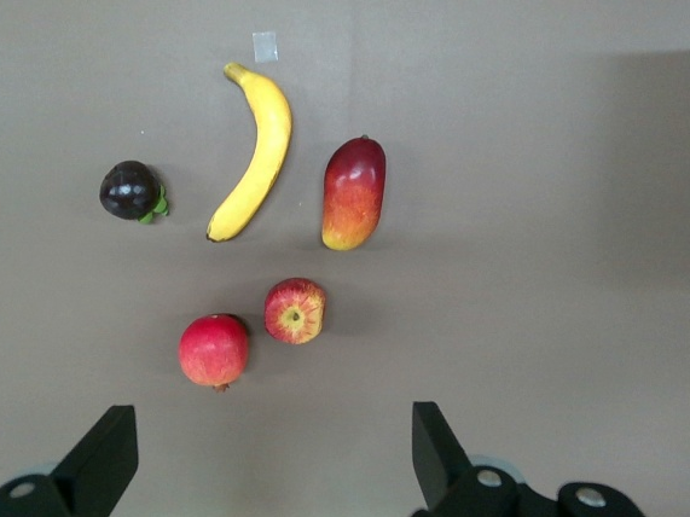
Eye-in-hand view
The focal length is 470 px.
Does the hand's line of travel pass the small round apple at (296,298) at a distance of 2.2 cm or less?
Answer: nope
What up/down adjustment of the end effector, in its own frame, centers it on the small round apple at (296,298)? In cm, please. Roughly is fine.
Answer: The gripper's vertical error to the small round apple at (296,298), expressed in its own frame, is 3 cm down.
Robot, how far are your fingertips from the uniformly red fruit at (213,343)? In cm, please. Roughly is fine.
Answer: Looks like 35 cm.
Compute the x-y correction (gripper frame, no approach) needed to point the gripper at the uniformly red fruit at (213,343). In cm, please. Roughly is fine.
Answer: To center the uniformly red fruit at (213,343) on the tool axis, the gripper moves 9 cm to the left and 8 cm down.
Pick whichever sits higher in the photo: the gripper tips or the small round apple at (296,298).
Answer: The small round apple at (296,298) is higher in the photo.
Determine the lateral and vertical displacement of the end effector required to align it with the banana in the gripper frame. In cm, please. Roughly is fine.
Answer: The move is 3 cm to the left and 17 cm up.
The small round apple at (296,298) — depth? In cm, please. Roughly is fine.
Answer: Close to 50 cm.
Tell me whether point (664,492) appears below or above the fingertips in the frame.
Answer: In the frame, point (664,492) is below the fingertips.
